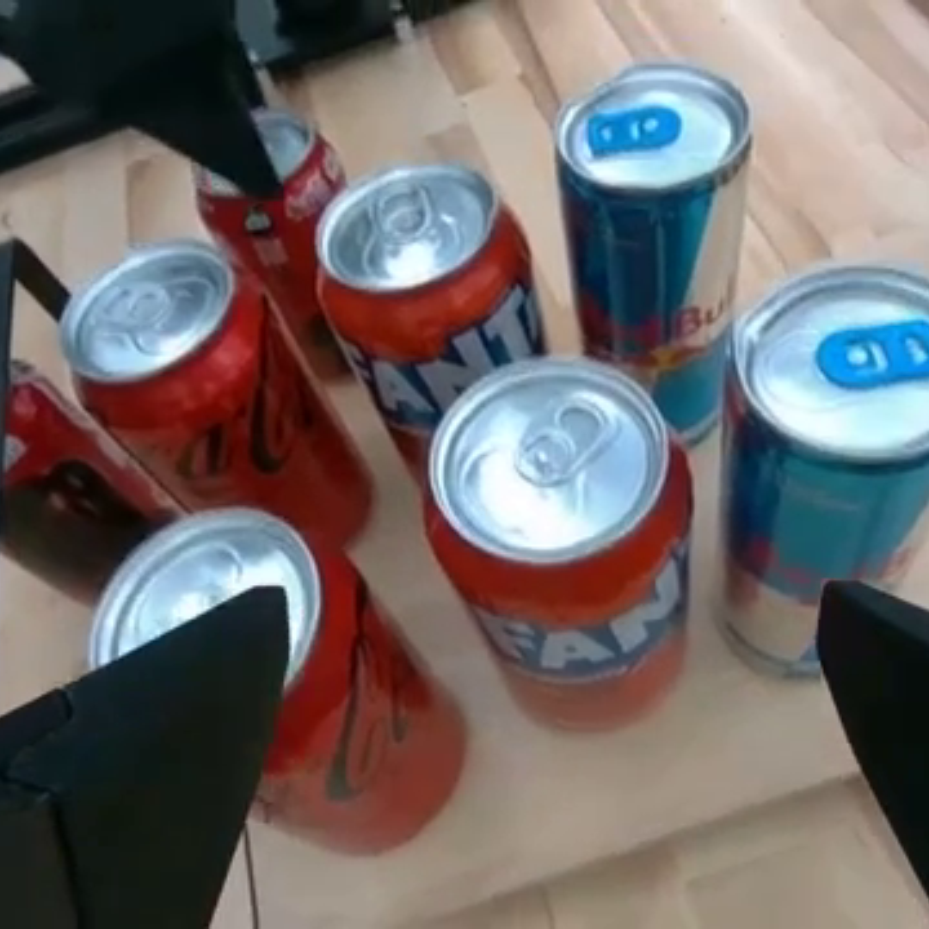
To start with the rightmost of the two items in the image, which should the arm pick up, the red can at (194, 385) or the orange can at (424, 254)? -> the orange can
Which way would you flick the orange can at (424, 254), left or right from the camera's view, to widen its gap to the red can at (194, 385)? -> right
